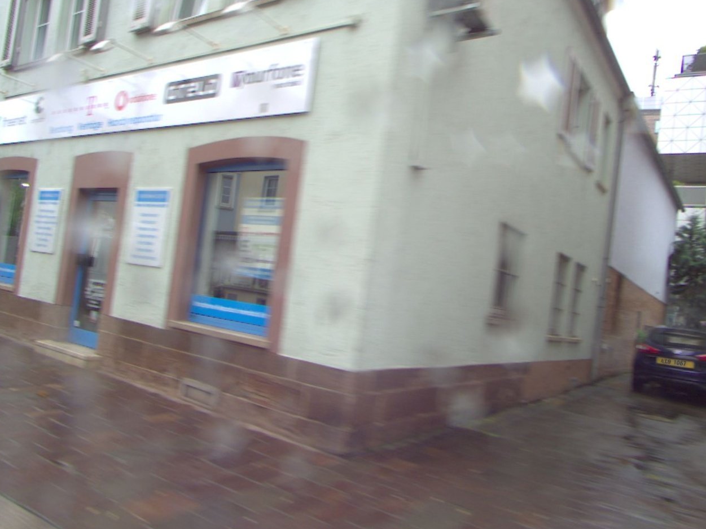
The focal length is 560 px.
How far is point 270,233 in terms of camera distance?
6.13 metres

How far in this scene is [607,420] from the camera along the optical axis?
834 cm

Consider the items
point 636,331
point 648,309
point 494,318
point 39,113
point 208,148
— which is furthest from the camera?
point 648,309

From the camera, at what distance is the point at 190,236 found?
6.25m

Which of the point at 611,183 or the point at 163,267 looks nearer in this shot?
the point at 163,267

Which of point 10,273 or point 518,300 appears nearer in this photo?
point 518,300

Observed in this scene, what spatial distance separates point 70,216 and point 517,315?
6366 millimetres

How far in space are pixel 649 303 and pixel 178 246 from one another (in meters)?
16.2

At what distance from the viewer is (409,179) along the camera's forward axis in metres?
5.24

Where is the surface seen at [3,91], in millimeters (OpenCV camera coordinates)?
(-5843, -2780, 9474)

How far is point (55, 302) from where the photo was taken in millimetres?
7667

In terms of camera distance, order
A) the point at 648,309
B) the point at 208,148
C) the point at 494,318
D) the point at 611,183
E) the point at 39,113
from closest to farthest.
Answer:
1. the point at 208,148
2. the point at 494,318
3. the point at 39,113
4. the point at 611,183
5. the point at 648,309

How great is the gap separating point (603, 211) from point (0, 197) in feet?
37.4

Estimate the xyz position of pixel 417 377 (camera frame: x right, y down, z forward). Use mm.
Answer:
(660, 1106, 5613)

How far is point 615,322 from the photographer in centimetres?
1418

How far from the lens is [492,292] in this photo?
23.1 feet

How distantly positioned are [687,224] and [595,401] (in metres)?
19.0

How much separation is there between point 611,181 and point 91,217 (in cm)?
1017

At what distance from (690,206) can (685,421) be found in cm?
1987

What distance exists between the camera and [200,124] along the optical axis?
6.31m

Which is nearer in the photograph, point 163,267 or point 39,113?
point 163,267

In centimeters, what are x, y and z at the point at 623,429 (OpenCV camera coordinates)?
(386, 227, 782)

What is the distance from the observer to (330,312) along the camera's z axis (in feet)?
16.3
